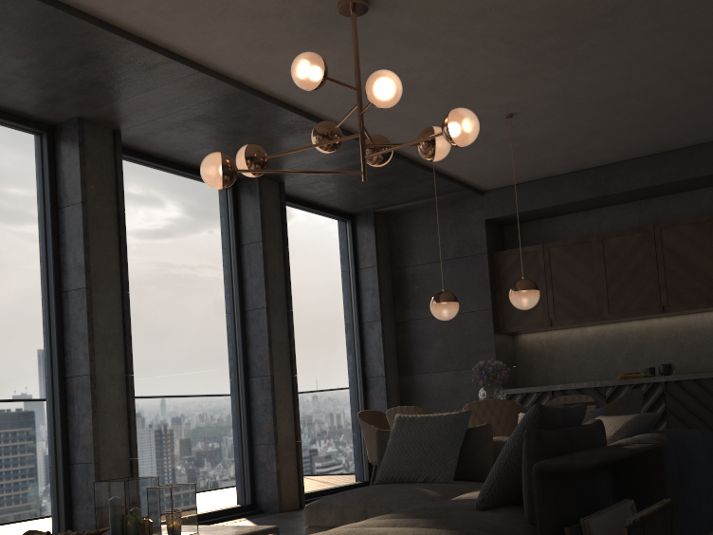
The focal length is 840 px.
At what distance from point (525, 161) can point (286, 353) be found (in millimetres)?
2865

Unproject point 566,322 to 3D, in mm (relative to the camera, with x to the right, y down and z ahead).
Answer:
(2123, 548, 8358)

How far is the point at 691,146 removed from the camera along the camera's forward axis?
7.76 metres

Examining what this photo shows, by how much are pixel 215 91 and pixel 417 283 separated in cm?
401

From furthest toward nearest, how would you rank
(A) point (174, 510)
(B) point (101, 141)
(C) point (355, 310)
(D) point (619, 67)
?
(C) point (355, 310) → (B) point (101, 141) → (D) point (619, 67) → (A) point (174, 510)

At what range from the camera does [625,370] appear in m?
8.31

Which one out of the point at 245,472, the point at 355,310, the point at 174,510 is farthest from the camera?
the point at 355,310

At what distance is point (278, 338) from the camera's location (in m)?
7.58

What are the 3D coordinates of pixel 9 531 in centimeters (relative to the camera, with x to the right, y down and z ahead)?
(-225, 171, 540)

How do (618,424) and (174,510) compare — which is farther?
(618,424)

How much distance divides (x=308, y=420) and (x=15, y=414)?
3.18 meters

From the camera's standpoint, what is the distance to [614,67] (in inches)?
232

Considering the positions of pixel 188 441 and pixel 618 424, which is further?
pixel 188 441

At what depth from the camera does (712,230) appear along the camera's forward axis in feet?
25.2

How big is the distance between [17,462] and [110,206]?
191 centimetres

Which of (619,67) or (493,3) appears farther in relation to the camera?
(619,67)

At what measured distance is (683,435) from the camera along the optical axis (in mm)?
3885

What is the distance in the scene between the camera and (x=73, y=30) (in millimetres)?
4867

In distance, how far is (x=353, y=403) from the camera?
887 cm

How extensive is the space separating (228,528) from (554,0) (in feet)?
11.1

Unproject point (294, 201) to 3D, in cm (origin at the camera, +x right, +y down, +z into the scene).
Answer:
(-61, -64, 851)

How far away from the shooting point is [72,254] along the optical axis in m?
6.00

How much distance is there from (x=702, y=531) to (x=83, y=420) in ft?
13.2
